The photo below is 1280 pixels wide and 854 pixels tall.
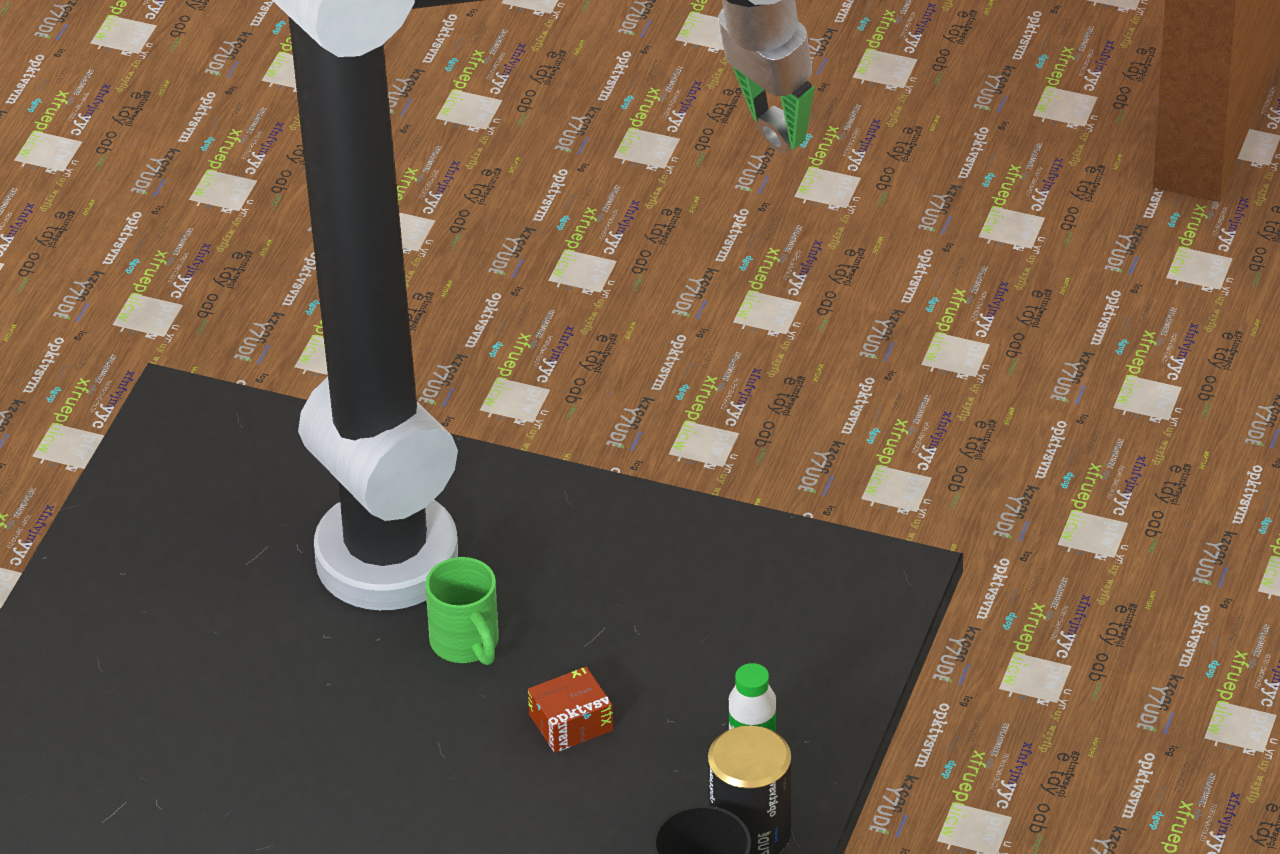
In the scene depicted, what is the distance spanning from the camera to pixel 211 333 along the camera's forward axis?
6.496 meters

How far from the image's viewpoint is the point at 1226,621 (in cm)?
611.0

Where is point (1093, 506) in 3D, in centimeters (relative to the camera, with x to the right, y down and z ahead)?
(54.5, 9.5, 624.9)

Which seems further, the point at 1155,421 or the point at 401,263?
the point at 1155,421

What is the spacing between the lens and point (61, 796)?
4.765m

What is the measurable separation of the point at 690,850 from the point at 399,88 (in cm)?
236.5

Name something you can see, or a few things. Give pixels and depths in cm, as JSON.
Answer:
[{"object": "nut", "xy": [774, 129], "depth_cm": 493.3}, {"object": "mug", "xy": [462, 610], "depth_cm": 482.3}]

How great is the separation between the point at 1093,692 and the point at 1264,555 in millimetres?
306

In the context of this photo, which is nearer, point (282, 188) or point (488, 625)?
point (488, 625)

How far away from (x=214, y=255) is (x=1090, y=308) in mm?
1109

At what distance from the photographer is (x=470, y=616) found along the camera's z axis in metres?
4.830

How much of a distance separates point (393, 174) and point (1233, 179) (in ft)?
7.479

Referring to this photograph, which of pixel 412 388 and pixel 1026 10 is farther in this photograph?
pixel 1026 10

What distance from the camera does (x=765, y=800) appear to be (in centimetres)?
463.0

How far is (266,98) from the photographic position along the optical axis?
6813 mm

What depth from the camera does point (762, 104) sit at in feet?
16.226

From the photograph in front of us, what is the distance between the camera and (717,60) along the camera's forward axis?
684.9cm

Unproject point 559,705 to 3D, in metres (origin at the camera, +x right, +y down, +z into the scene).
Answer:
(-0.074, 0.256, 4.781)
